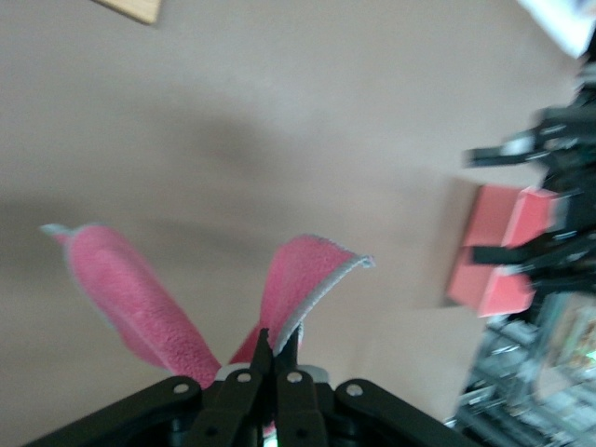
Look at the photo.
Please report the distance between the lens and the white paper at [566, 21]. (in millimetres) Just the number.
907

